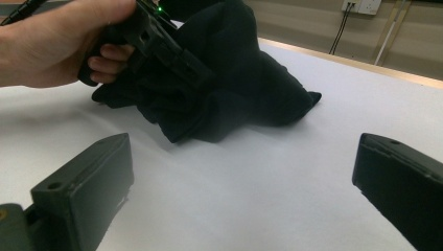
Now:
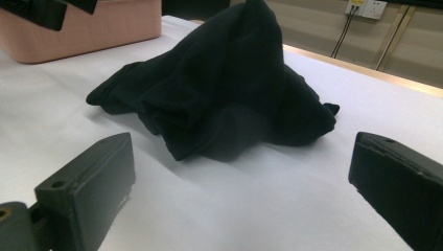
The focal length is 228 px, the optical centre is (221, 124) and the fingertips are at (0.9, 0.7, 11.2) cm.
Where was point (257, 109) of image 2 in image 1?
[239, 94]
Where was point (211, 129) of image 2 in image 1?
[200, 113]
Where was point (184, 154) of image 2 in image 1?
[178, 136]
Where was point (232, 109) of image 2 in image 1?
[216, 93]
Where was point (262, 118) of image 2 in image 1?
[244, 103]
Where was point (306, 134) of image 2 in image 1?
[286, 115]
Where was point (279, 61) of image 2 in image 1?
[254, 48]
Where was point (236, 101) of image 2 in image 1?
[221, 88]
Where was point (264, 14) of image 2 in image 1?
[239, 9]
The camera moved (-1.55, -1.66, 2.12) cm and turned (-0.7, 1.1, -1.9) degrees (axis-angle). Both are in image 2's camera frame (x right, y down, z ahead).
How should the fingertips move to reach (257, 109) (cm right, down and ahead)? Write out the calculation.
In image 1: (239, 94)
Lens distortion: small
Corrected for the turn = (239, 94) rotated by (0.7, -1.1, 1.9) degrees = (236, 92)
Disparity in x = 236 - 257 = -21 px
Pixels from centre = 236 - 221 = 15 px
Depth = (focal length * move right - pixels from centre * move ahead) / disparity = (228 * (-1.55) - 15 * 2.12) / (-21) = (-353.4 - 31.8) / (-21) = -385.2 / (-21) = 18.3 cm
Right of the camera = (x - centre x) * depth / focal length = (257 - 221) * 18.3 / 228 = 2.9 cm
Down from the camera = (y - centre y) * depth / focal length = (109 - 124) * 18.3 / 228 = -1.2 cm
From the fingertips = (right, down, depth) - fingertips = (2.9, -1.2, 18.3) - (0.9, 0.7, 11.2) = (2.0, -1.9, 7.1) cm
Between the fingers? no
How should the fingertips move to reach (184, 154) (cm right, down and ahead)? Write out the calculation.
In image 1: (178, 136)
Lens distortion: small
Corrected for the turn = (178, 136) rotated by (0.7, -1.1, 1.9) degrees = (173, 132)
Disparity in y = 132 - 154 = -22 px
Pixels from centre = 132 - 124 = 8 px
Depth = (focal length * move down - pixels from centre * move ahead) / disparity = (228 * (-1.66) - 8 * 2.12) / (-22) = (-378.48 - 16.96) / (-22) = -395.44 / (-22) = 18.0 cm
Right of the camera = (x - centre x) * depth / focal length = (184 - 221) * 18.0 / 228 = -2.9 cm
Down from the camera = (y - centre y) * depth / focal length = (154 - 124) * 18.0 / 228 = 2.4 cm
From the fingertips = (right, down, depth) - fingertips = (-2.9, 2.4, 18.0) - (0.9, 0.7, 11.2) = (-3.8, 1.7, 6.8) cm
Between the fingers? no
